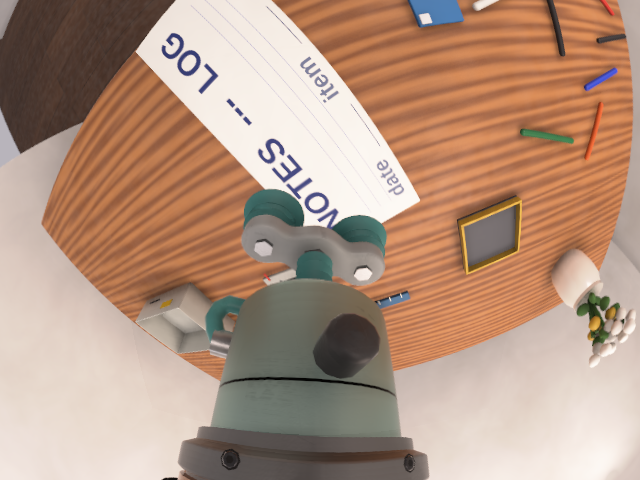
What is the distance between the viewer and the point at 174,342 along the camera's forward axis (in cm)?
58.4

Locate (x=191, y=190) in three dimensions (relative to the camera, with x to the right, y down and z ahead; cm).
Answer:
(-20.7, -8.0, 35.8)

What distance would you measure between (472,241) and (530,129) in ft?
0.75

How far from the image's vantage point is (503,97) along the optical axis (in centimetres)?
24.7

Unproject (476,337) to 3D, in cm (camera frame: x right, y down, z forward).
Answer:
(48.9, 30.4, 62.7)

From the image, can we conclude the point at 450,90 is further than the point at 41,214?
No

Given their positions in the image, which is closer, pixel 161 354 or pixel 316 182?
pixel 316 182

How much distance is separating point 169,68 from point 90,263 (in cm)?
58.5

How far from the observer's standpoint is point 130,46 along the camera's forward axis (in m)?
0.67

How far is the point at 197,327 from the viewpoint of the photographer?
60.2 cm

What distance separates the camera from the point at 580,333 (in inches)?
27.89

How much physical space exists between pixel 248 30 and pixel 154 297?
0.62m

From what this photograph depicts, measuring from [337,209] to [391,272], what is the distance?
0.17 metres

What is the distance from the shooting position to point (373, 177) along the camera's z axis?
0.34 m

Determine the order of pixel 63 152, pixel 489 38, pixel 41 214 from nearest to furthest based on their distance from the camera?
pixel 489 38, pixel 41 214, pixel 63 152

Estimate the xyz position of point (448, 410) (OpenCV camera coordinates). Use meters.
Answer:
(0.622, 0.825, 0.889)

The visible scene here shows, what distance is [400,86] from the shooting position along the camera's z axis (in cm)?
26.1

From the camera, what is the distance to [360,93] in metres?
0.27

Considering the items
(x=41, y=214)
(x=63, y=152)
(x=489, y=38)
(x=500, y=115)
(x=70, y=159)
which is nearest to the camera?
(x=489, y=38)

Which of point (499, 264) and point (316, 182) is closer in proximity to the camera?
point (316, 182)

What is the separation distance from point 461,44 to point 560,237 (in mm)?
488

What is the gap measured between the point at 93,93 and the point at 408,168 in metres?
1.59

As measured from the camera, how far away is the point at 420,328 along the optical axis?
57.7 centimetres
